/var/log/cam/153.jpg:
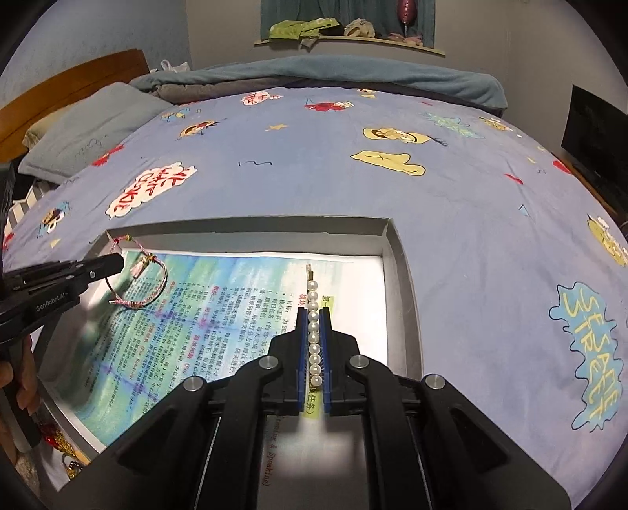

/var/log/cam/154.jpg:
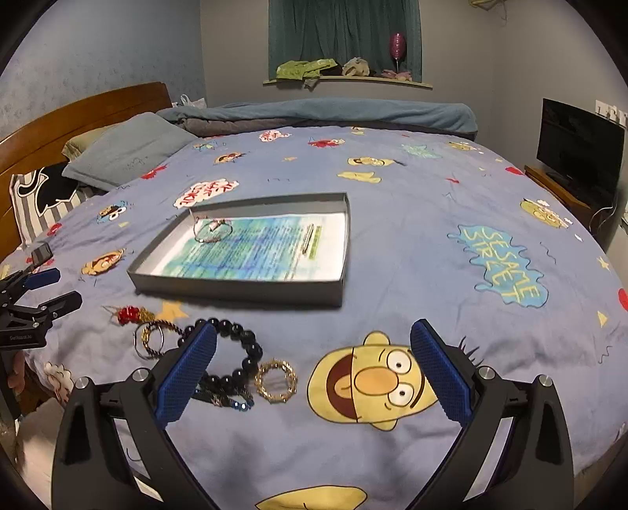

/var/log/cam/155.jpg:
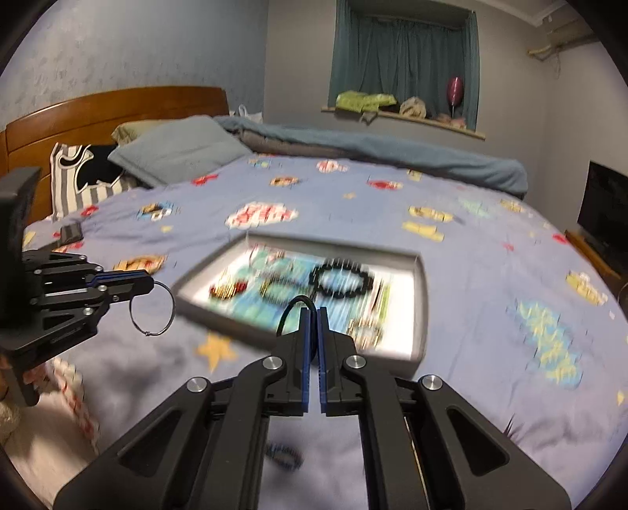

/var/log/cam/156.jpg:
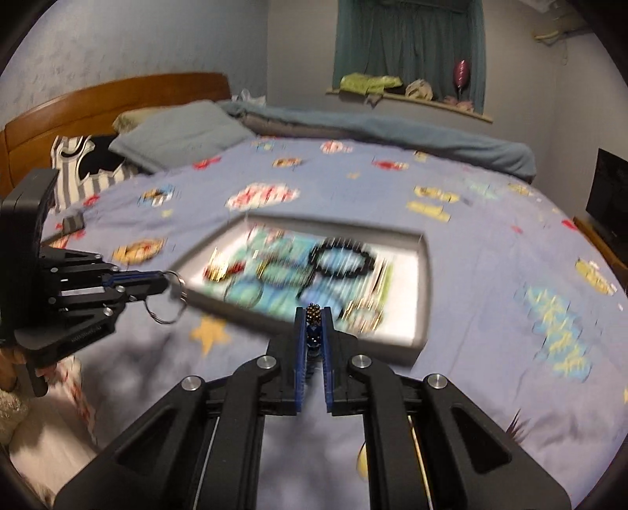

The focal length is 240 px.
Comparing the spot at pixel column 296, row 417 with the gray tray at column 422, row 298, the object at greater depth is the gray tray at column 422, row 298.
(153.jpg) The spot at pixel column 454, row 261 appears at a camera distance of 171 mm.
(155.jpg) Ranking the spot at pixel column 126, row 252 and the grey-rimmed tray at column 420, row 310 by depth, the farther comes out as the spot at pixel column 126, row 252.
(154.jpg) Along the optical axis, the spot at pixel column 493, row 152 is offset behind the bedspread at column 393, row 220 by 380 mm.
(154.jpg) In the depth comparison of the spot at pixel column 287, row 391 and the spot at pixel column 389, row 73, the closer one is the spot at pixel column 287, row 391.
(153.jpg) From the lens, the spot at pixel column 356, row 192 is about 244 mm away.
